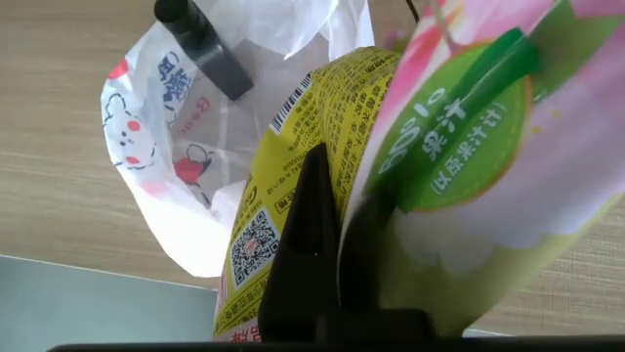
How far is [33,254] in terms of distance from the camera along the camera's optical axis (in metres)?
0.361

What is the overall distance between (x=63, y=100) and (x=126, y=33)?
111 mm

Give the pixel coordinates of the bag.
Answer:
(186, 147)

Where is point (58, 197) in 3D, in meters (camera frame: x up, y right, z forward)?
(-0.026, -0.296, 0.367)

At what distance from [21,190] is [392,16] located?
0.475 m

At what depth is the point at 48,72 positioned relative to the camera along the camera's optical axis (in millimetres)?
393

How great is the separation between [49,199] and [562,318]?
0.554 meters

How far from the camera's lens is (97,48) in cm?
38.9

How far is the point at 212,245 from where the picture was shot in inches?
12.00

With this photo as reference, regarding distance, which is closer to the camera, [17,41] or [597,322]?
[597,322]

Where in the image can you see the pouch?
(440, 147)

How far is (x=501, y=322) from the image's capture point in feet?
0.978

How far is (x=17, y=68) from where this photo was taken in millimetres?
399

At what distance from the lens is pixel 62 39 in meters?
0.396

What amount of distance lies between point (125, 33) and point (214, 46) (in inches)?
6.41

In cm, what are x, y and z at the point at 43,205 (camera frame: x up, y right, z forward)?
(-3.7, -31.3, 36.8)

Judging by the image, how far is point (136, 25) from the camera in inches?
15.25
